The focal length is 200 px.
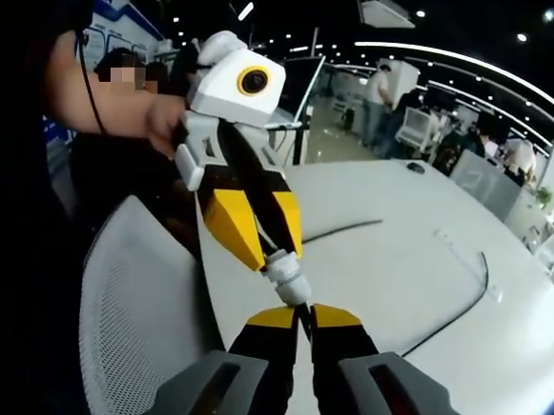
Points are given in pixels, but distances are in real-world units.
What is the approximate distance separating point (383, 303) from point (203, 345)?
306 millimetres

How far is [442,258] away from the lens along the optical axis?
14.52 inches

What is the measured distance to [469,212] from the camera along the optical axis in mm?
553

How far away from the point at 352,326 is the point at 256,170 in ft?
0.38

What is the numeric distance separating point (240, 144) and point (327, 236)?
323 mm

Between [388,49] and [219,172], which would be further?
[388,49]

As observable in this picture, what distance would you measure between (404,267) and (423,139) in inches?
105.75

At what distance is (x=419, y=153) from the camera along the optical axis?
2.30m

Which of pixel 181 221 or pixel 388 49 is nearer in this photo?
pixel 181 221

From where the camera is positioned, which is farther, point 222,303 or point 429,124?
point 429,124

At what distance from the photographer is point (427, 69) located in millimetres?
2895

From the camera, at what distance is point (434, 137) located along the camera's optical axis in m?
2.27

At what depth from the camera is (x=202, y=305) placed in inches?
11.66

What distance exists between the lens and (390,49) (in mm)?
3214

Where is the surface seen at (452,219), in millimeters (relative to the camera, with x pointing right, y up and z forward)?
(607, -42, 507)

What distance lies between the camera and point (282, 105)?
68.3 centimetres

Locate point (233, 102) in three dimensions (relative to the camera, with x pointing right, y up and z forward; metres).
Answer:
(-0.037, 0.084, 0.144)
